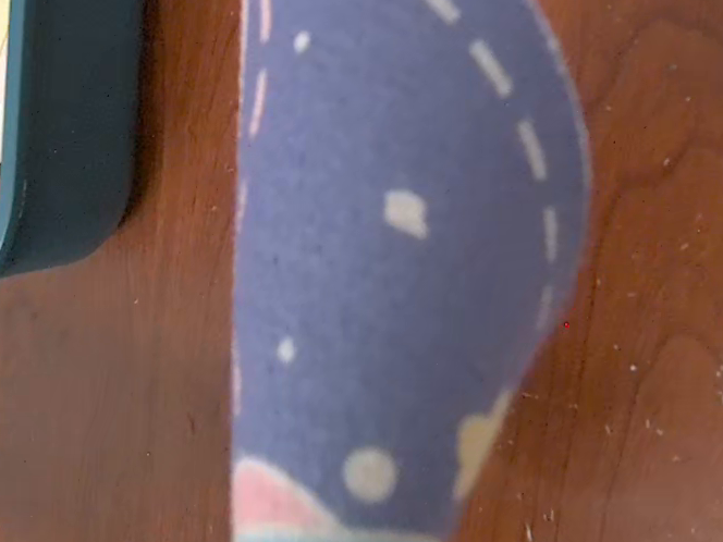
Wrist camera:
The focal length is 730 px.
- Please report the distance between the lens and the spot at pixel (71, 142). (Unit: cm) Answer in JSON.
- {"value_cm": 24.9}
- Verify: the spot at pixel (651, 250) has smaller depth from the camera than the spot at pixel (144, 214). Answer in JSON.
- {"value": true}
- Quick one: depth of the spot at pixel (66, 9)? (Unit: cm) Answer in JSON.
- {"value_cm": 23.7}
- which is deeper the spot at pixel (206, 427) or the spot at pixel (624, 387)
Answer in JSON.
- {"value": "spot at pixel (206, 427)"}
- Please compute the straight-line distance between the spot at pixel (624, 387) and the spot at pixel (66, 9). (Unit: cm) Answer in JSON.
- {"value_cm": 20.5}
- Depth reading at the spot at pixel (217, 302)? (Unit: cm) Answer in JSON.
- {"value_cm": 27.5}
